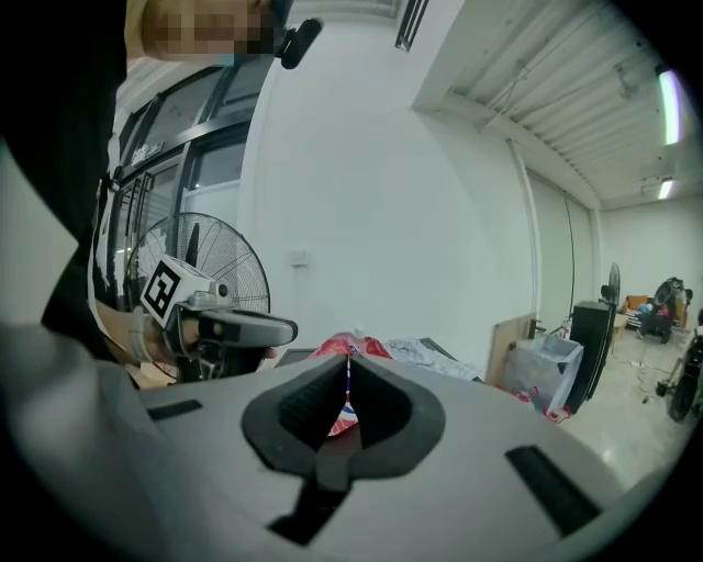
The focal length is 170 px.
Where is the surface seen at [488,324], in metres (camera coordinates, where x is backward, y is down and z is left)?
(-1.035, 0.369, -1.061)

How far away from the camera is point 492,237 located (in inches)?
39.92

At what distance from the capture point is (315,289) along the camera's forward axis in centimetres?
91.0

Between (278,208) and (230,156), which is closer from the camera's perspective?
(278,208)

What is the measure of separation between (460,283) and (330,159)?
115.5 centimetres

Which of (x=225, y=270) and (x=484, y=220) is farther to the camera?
(x=484, y=220)

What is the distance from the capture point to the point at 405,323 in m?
0.966

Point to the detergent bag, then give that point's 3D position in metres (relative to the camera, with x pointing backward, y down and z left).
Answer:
(343, 347), at (-0.326, 0.146, 0.014)

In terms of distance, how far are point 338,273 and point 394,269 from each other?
1.069 ft

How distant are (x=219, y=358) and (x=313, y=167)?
1.046m

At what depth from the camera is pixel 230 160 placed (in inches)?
46.40

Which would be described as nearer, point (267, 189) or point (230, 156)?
point (267, 189)

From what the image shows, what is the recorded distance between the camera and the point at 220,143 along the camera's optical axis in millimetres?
1125

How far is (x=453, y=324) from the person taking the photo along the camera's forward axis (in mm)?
1001

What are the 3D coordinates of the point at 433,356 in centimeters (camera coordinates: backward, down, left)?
(-47.6, 25.9, -27.0)

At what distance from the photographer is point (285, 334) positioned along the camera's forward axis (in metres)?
0.169

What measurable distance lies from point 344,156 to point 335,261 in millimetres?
658

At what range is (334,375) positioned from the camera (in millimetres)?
89
